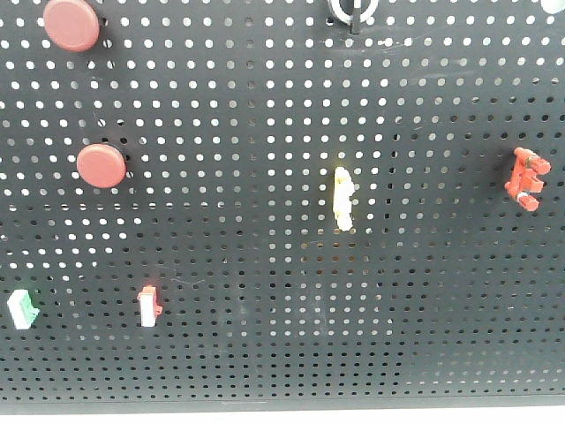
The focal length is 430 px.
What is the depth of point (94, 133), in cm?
37.4
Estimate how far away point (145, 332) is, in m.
0.472
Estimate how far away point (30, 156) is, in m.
0.380
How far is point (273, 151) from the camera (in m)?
0.386
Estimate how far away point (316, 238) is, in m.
0.427
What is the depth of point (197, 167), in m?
0.388
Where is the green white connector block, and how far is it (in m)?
(23, 311), 0.431 m
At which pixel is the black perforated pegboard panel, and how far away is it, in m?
(203, 202), 0.405 m
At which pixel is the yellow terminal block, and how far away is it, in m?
(342, 205), 0.367 m
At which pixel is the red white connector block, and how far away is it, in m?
(150, 308), 0.438 m
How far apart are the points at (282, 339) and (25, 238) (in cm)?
28.0
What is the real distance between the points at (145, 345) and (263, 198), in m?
0.222
